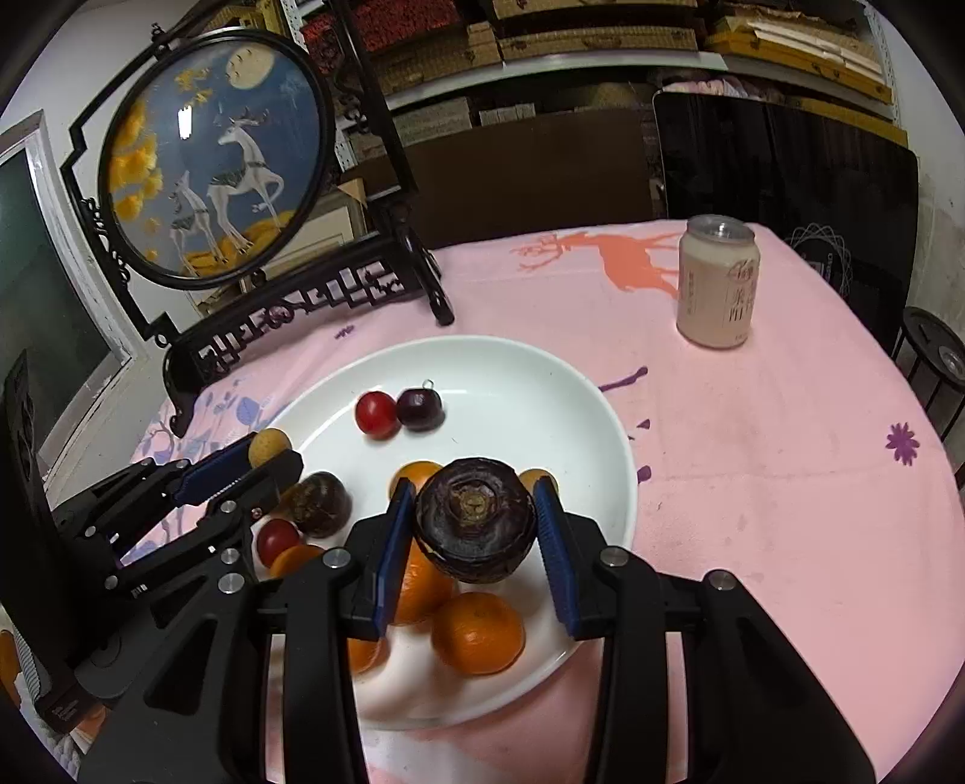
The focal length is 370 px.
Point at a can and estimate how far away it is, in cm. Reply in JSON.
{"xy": [718, 249], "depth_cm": 19.6}
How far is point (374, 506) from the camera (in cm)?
21.7
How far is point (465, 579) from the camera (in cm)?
10.3
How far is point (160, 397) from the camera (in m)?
0.95
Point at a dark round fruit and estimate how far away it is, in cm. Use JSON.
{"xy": [474, 529], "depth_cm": 10.4}
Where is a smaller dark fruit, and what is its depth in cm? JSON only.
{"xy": [420, 404], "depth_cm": 24.0}
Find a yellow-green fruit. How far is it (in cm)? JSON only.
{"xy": [269, 442], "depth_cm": 15.5}
